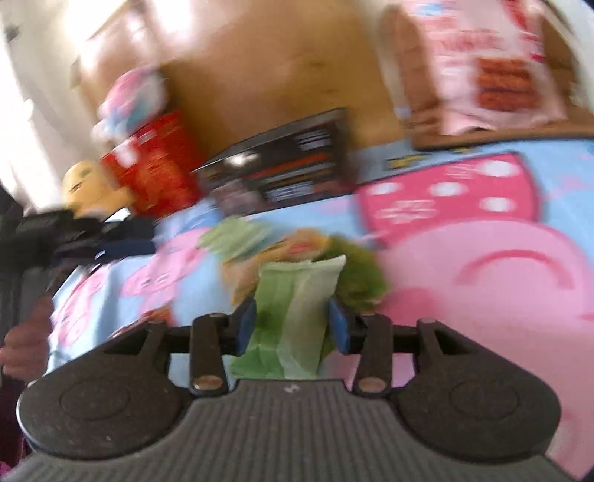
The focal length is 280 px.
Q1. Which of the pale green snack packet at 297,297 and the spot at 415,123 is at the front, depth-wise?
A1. It's the pale green snack packet at 297,297.

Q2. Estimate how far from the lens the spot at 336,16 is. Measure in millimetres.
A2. Roughly 332 mm from the viewpoint.

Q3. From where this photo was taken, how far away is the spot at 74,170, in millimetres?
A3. 460 mm.

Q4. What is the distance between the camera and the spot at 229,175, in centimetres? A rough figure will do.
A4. I'd say 34 cm.

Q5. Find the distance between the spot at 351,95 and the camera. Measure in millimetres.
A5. Depth: 430 mm.

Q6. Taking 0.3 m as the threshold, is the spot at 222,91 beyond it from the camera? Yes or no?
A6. Yes

